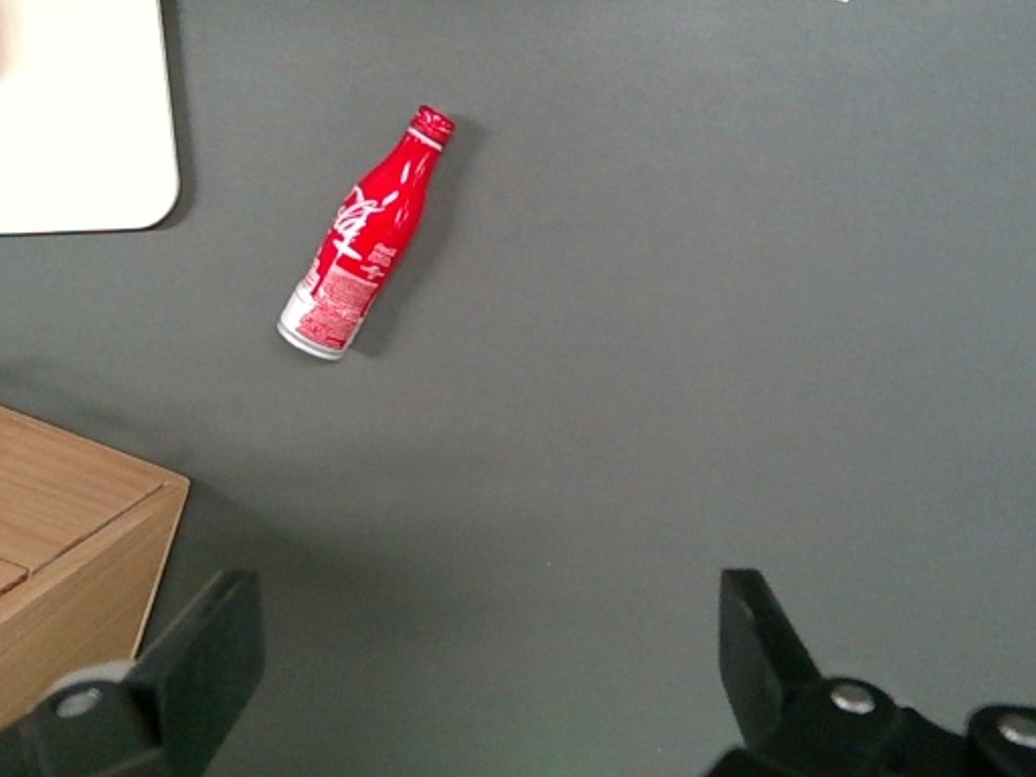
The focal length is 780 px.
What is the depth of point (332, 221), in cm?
53.1
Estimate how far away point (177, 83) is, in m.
0.566
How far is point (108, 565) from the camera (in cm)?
50.4
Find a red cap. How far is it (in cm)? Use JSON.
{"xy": [434, 124], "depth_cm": 53.0}
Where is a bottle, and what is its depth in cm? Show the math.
Location: (375, 223)
Edges: (305, 351), (436, 112)
Apparent span = √((436 − 305)² + (351 − 112)²) = 273 px
Actual span ≈ 18.7 cm
Depth = focal length × actual span / apparent span = 780 × 18.7 / 273 = 53.4 cm
